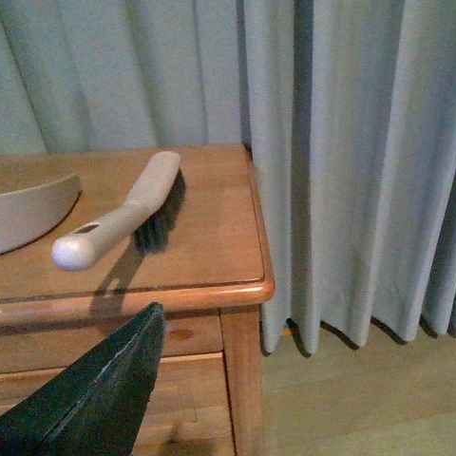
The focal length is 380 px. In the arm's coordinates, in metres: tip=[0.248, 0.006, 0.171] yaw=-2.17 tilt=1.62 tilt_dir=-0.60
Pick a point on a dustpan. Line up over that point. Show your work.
Dustpan: pixel (18, 214)
Going straight down, the gripper lands: below the image
Offset right in the image ≈ -0.267 m
Offset up in the image ≈ 0.250 m
Image right, in the arm's axes = (cos(yaw), sin(yaw)) = (cos(-2.17), sin(-2.17)) = (-0.564, -0.826)
Image up, in the arm's axes = (-sin(yaw), cos(yaw)) = (0.826, -0.564)
Move = offset right × image right + offset up × image up = -0.267 × (-0.564, -0.826) + 0.250 × (0.826, -0.564) = (0.357, 0.080) m
New position = tip + move = (0.248, 0.006) + (0.357, 0.080) = (0.605, 0.086) m
Distance to move = √(0.357² + 0.080²) = 0.366 m
Lined up before moving (within 0.02 m)? 0.366 ≥ 0.02, so no
